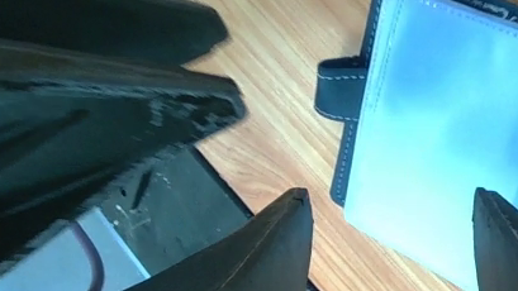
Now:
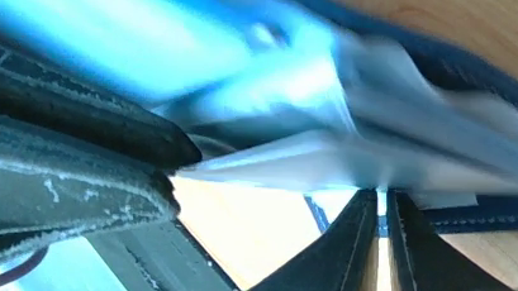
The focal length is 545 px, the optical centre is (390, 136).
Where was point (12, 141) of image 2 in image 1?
moved
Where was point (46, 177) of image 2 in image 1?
moved
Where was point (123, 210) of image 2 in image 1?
moved
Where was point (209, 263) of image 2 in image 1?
out of view
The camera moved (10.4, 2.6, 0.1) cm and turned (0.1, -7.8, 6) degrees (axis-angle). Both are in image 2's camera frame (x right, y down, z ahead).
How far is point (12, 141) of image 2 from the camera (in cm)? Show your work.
Match in image 1: it moved, so can't triangulate
Depth ≈ 9.2 cm
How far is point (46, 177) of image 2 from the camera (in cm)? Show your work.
Match in image 1: it moved, so can't triangulate
Depth ≈ 9.4 cm
